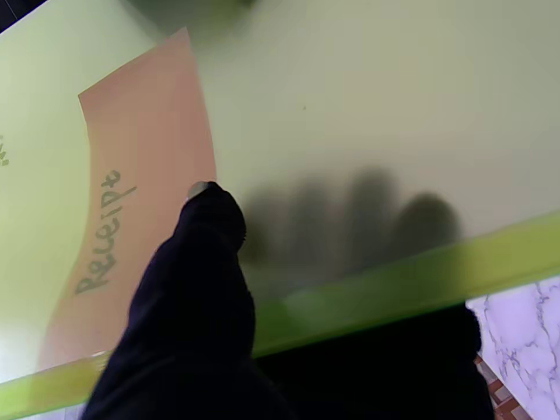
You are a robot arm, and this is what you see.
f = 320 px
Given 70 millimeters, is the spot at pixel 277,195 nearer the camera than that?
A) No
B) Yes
A
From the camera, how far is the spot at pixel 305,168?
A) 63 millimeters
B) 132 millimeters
B
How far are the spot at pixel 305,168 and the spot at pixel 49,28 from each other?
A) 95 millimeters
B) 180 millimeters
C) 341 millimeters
B
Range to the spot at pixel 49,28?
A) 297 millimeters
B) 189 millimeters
B
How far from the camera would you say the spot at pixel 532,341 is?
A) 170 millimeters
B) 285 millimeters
B
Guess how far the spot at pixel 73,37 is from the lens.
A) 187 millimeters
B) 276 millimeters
A
